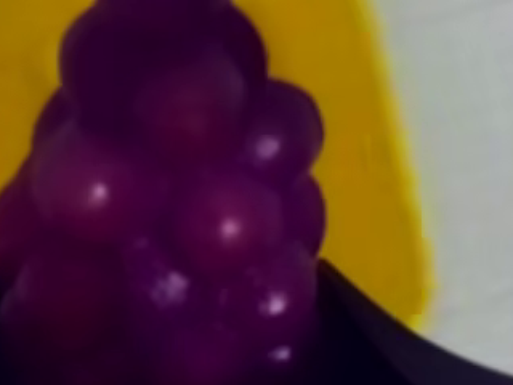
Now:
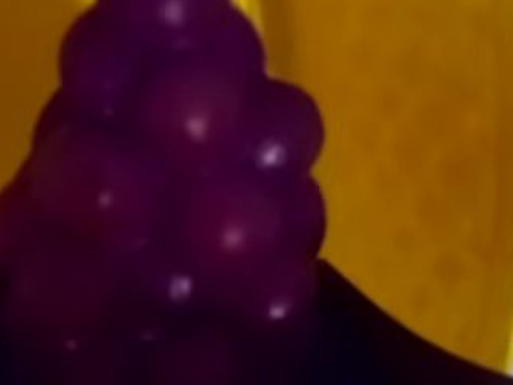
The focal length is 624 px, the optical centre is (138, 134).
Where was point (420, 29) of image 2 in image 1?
[334, 71]
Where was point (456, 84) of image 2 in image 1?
[353, 95]
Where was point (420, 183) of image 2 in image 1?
[356, 165]
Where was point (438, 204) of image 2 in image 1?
[365, 172]
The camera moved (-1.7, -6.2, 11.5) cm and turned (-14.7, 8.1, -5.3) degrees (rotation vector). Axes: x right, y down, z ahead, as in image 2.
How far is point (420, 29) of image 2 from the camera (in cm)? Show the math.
Same point in image 1: (334, 71)
Lens distortion: too large to triangulate
Estimated depth ≈ 14.5 cm
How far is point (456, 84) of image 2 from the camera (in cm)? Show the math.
Same point in image 1: (353, 95)
Lens distortion: too large to triangulate
Estimated depth ≈ 13.5 cm
